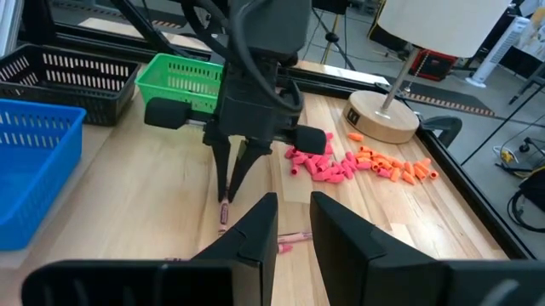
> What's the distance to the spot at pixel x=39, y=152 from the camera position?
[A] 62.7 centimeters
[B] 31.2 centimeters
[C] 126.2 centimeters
[B] 31.2 centimeters
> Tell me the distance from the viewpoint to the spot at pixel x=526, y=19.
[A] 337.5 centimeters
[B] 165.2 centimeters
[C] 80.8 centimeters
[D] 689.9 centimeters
[A] 337.5 centimeters
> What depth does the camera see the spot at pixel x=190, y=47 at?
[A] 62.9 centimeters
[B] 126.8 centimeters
[A] 62.9 centimeters
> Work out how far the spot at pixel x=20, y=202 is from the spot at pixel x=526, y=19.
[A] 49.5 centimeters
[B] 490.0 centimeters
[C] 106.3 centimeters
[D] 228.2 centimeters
[B] 490.0 centimeters
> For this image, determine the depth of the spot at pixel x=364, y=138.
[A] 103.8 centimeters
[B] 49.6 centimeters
[B] 49.6 centimeters
